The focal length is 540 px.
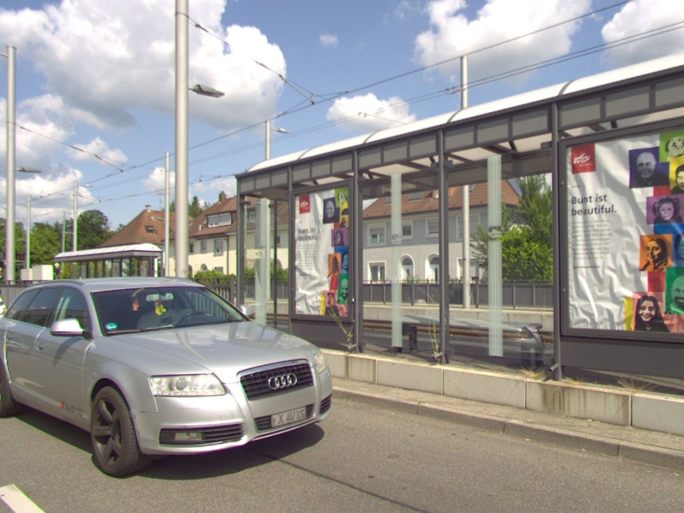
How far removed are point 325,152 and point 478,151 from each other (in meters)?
2.21

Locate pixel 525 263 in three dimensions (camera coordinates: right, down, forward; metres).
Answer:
(9.68, 0.35, 27.54)

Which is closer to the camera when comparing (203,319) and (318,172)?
(203,319)

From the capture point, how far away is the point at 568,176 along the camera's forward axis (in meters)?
5.05

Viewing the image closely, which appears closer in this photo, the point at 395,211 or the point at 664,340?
the point at 664,340

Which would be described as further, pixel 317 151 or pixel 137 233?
pixel 137 233

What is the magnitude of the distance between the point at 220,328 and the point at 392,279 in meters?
2.27

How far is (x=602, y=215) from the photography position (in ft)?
15.7

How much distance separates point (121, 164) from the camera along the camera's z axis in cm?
2166

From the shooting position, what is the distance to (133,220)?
76.7 m

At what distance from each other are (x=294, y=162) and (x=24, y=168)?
15123 millimetres

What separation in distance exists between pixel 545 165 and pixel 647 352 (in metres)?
3.28

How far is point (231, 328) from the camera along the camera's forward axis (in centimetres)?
516

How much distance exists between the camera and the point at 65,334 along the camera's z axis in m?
5.03

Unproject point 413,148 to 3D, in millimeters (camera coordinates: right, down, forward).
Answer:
(856, -1233, 6342)

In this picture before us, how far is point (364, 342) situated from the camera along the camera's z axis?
6.93m

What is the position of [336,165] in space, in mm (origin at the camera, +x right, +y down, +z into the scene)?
(-54, -1192, 7347)

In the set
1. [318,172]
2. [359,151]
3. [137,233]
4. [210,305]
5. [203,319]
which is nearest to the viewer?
[203,319]

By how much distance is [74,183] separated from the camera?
43.4 meters

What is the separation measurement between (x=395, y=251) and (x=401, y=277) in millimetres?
326

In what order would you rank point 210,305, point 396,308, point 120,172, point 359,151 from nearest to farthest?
1. point 210,305
2. point 396,308
3. point 359,151
4. point 120,172

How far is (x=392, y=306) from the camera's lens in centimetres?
656

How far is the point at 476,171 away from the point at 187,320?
180 inches
